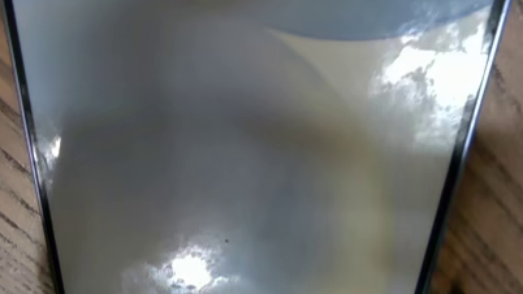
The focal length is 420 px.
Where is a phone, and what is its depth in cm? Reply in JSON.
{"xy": [254, 70], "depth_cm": 6.5}
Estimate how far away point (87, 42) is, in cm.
6.6
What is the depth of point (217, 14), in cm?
6.2
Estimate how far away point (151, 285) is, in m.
0.085
